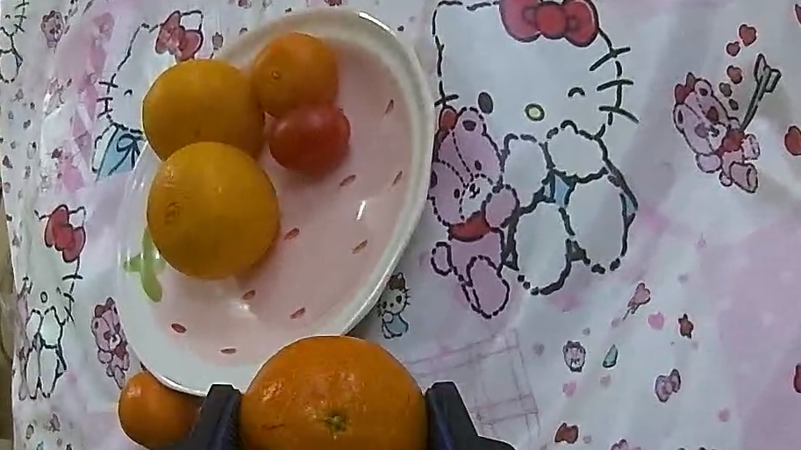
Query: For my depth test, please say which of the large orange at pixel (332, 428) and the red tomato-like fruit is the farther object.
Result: the red tomato-like fruit
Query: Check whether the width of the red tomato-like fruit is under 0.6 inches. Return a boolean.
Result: false
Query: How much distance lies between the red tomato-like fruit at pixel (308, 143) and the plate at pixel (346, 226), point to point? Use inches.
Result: ~1.6 inches
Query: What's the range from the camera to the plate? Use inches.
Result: ~9.3 inches
